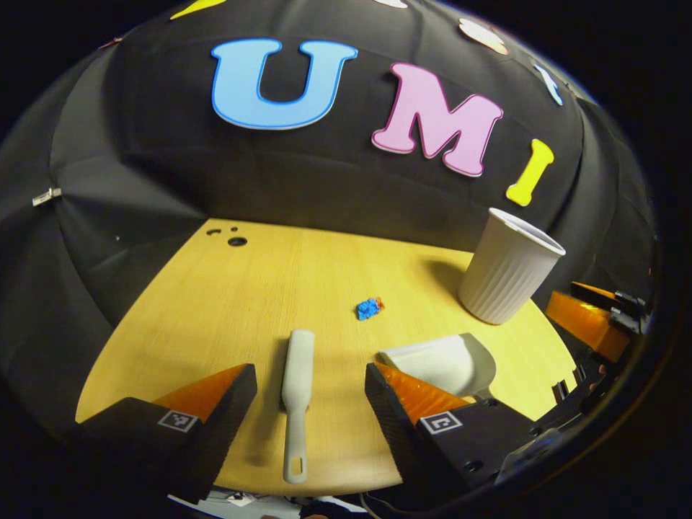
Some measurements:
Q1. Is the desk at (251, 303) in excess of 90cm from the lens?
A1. no

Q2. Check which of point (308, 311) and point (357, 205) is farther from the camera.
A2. Point (357, 205), it's more distant.

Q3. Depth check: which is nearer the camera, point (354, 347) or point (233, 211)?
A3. The nearer one is point (354, 347).

